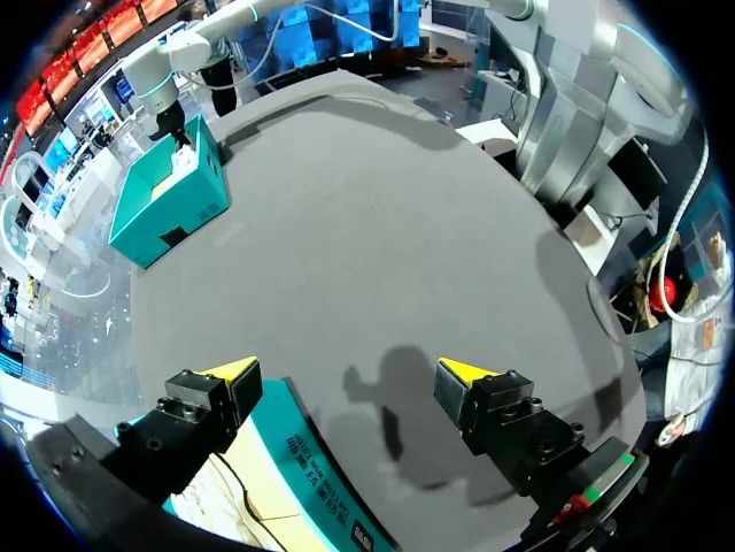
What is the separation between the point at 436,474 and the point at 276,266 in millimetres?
435

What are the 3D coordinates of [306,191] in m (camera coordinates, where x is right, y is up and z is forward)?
(-0.110, 0.173, 0.481)

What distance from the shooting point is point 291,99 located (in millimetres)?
706

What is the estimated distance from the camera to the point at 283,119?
2.096 ft

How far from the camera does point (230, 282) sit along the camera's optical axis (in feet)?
1.350

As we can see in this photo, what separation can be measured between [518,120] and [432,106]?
1.418m

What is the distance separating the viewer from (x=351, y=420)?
0.301m

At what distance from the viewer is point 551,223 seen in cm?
39.7

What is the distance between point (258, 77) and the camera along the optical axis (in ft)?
5.275

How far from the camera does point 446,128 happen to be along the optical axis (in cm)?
54.4

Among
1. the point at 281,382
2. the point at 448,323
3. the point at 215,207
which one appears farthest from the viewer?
the point at 215,207

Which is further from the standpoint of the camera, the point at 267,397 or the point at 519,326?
the point at 519,326

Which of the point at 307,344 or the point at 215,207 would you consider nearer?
the point at 307,344

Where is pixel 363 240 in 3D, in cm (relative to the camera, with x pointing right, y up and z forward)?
(0.8, 5.8, 41.8)

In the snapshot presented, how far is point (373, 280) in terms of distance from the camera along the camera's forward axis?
0.387 meters

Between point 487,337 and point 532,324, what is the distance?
3.66 inches

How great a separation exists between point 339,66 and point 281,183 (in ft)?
9.914

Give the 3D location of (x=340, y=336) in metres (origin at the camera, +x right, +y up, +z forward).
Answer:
(-0.027, -0.093, 0.355)

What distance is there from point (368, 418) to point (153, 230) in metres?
0.570

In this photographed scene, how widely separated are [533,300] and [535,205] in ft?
0.760

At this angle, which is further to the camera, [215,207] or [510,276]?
[215,207]

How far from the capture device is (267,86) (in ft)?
8.420

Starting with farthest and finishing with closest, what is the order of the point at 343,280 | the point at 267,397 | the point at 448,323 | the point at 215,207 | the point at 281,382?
1. the point at 215,207
2. the point at 343,280
3. the point at 448,323
4. the point at 281,382
5. the point at 267,397
